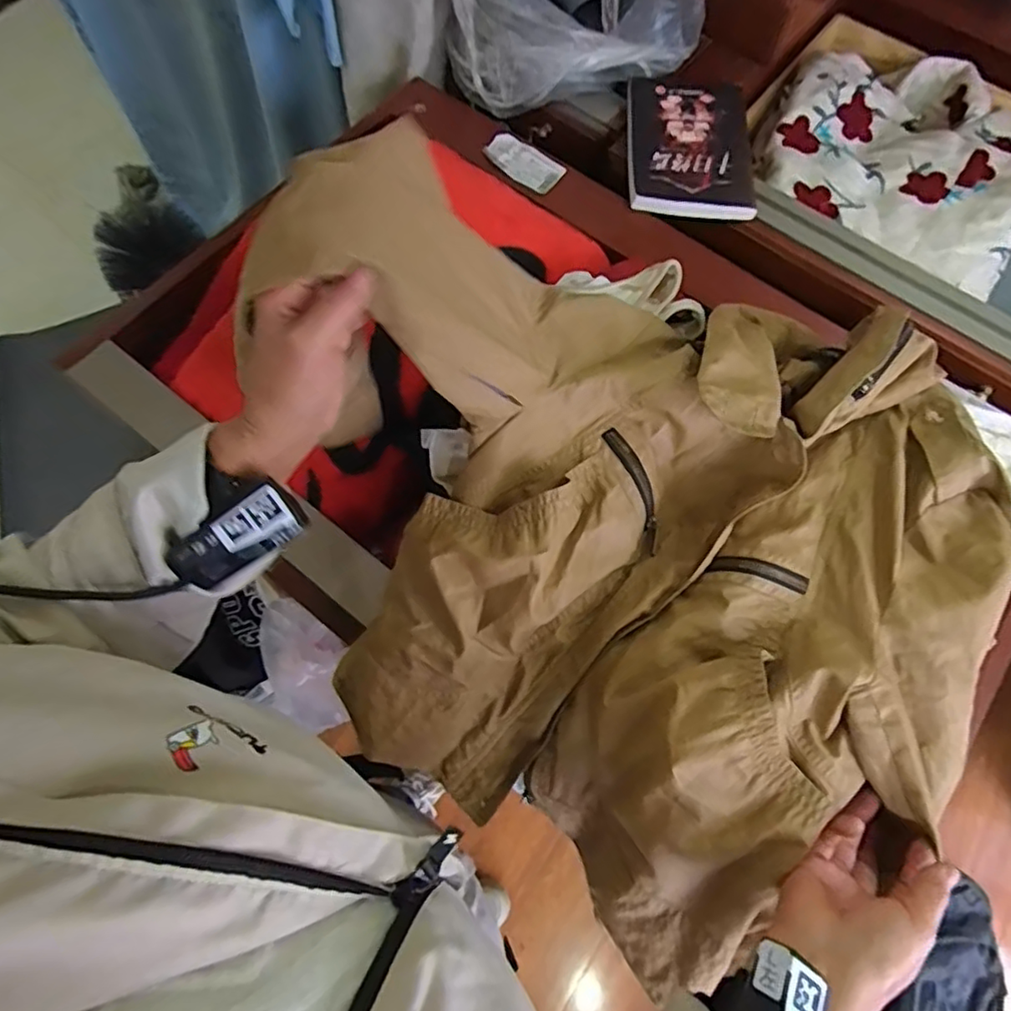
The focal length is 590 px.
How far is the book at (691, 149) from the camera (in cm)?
70.4
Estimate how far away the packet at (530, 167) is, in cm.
69.2
